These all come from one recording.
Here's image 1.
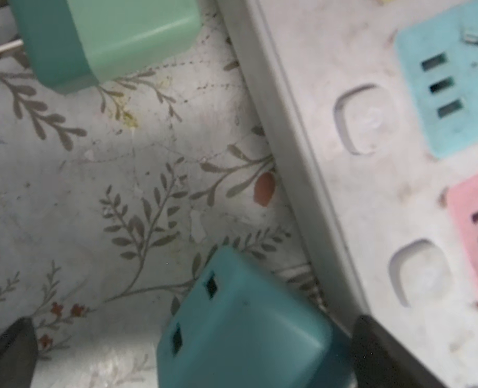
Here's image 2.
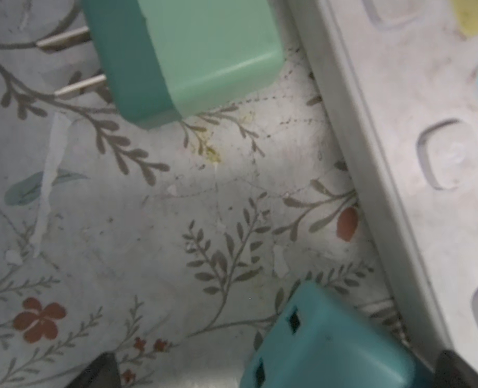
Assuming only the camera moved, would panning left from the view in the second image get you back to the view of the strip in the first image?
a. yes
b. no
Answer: b
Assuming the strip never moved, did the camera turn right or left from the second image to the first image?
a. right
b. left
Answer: a
